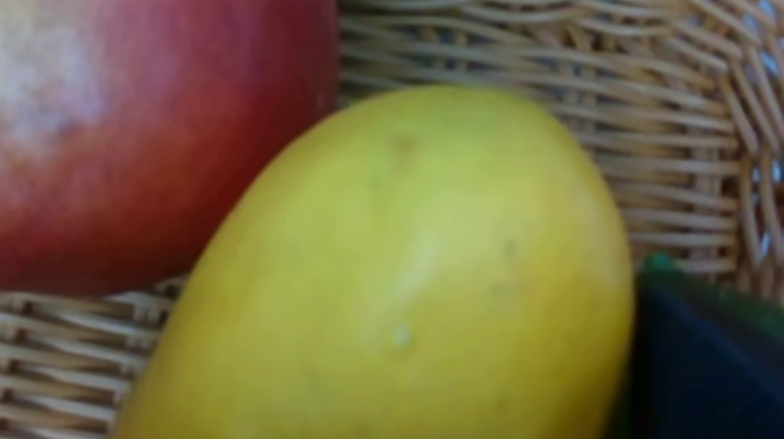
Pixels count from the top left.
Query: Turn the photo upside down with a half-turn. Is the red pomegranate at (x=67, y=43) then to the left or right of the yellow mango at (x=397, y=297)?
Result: Right
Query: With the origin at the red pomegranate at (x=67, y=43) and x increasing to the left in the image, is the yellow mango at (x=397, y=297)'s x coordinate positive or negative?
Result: Negative
